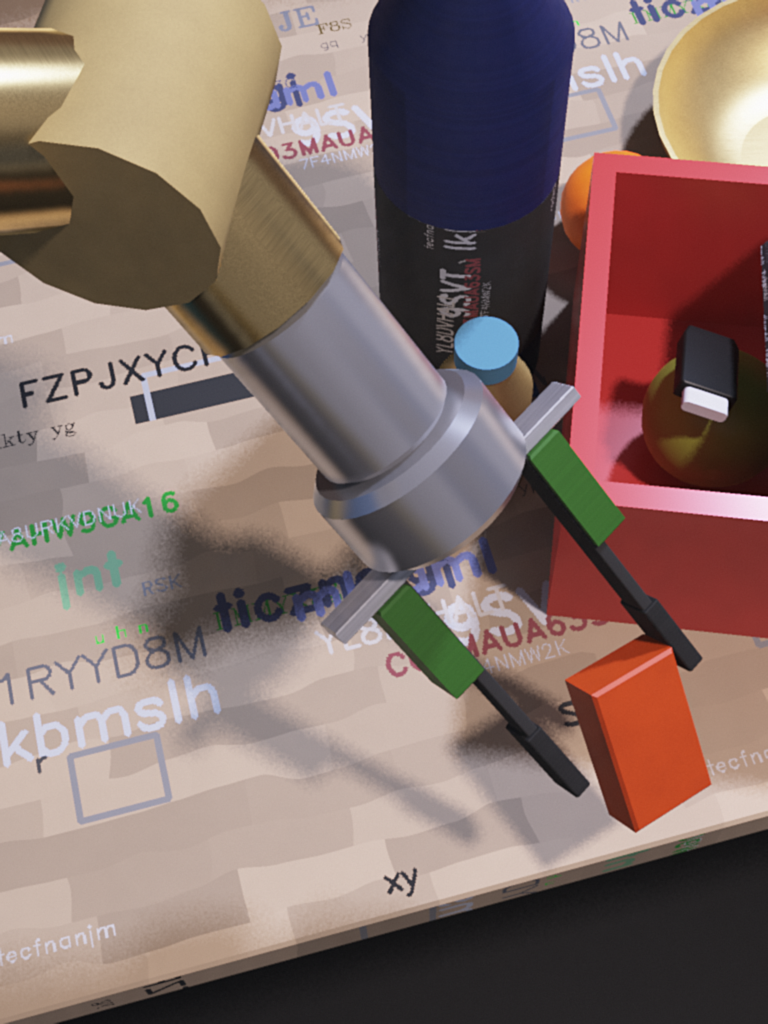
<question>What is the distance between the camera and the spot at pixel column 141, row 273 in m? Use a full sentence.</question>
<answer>As far as I can tell, the spot at pixel column 141, row 273 is 0.456 m from the camera.</answer>
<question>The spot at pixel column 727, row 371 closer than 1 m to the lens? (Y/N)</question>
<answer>Y.</answer>
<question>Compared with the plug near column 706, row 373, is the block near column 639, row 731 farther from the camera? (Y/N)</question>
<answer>N.</answer>
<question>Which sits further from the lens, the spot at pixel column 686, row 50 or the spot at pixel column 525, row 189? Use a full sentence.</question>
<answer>In this photo, of the spot at pixel column 525, row 189 and the spot at pixel column 686, row 50, the more distant one is the spot at pixel column 686, row 50.</answer>
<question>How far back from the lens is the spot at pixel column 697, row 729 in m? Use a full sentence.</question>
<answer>The spot at pixel column 697, row 729 has a depth from the camera of 0.723 m.</answer>
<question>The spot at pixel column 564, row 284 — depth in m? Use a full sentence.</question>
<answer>The z-distance from the camera to the spot at pixel column 564, row 284 is 0.852 m.</answer>
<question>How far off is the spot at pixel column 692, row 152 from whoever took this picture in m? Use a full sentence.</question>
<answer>In camera coordinates, the spot at pixel column 692, row 152 has a depth of 0.877 m.</answer>
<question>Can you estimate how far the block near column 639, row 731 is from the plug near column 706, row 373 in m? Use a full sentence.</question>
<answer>Measured in 3D, the distance from the plug near column 706, row 373 to the block near column 639, row 731 is 0.203 m.</answer>
